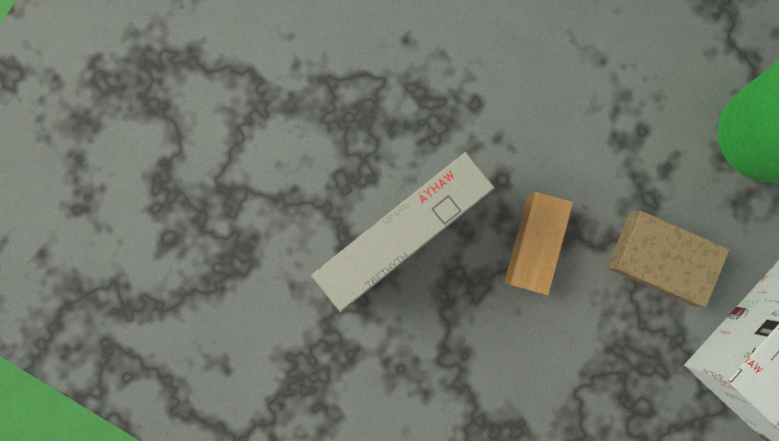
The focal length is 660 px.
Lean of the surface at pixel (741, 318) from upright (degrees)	0°
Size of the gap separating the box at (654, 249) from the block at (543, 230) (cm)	4 centimetres
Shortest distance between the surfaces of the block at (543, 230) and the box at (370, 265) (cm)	3 centimetres
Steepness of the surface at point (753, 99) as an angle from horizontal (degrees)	81°
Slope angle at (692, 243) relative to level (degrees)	0°
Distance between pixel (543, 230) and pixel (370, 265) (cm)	12 centimetres
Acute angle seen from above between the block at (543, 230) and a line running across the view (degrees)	74°
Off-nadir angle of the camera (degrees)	3°
